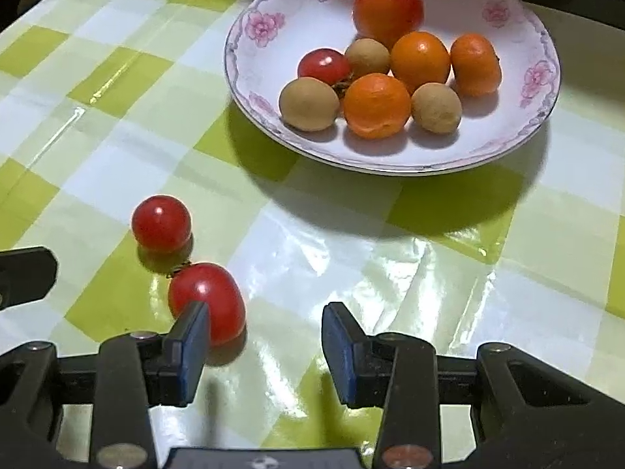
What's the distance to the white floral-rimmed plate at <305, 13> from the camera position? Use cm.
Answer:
29
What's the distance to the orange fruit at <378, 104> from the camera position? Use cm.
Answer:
22
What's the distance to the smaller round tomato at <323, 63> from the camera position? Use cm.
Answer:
25
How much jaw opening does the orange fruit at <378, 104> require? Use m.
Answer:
0.03
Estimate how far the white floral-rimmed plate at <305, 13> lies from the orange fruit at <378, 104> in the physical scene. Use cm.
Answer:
11
